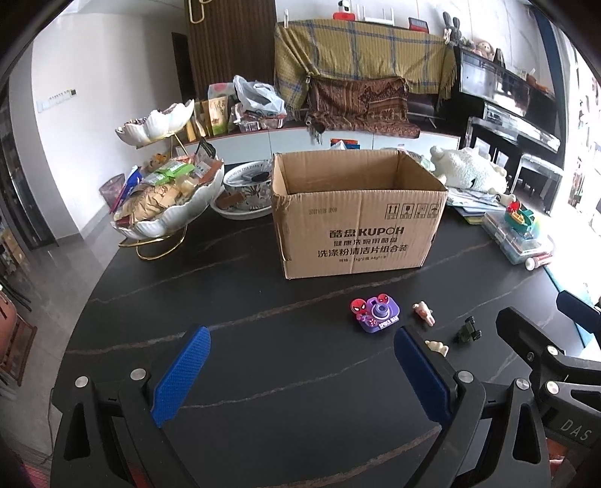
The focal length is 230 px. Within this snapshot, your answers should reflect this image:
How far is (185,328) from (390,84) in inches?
67.73

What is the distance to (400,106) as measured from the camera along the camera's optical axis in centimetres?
125.6

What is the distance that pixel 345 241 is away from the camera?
309 mm

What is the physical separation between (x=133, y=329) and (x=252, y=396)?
0.242 m

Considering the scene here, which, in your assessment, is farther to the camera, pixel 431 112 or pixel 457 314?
pixel 431 112

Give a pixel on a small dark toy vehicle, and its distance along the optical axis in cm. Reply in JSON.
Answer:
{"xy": [468, 331], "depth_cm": 23.7}

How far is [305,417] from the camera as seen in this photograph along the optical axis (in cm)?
21.9

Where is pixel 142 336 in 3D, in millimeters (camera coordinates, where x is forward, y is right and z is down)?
(298, -256, 122)

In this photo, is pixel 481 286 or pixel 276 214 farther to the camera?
pixel 481 286

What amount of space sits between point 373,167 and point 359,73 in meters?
1.332

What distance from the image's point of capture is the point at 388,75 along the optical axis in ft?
3.593

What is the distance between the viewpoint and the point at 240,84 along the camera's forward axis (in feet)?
3.790

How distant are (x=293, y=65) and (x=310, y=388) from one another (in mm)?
1632

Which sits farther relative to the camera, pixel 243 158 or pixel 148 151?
pixel 148 151

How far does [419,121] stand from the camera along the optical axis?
1329 millimetres

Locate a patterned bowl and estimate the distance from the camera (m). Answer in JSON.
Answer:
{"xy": [244, 192], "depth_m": 0.468}

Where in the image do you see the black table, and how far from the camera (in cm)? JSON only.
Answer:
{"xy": [263, 300], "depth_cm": 34.1}

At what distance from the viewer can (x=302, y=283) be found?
360 mm

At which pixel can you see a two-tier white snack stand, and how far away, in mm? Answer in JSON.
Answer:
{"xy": [165, 195], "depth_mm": 363}

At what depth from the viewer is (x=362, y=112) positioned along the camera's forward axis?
4.339 feet

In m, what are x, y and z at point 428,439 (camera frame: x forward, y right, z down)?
(0.176, 0.146, 0.206)

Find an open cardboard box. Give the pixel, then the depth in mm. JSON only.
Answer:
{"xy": [357, 214], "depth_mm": 276}
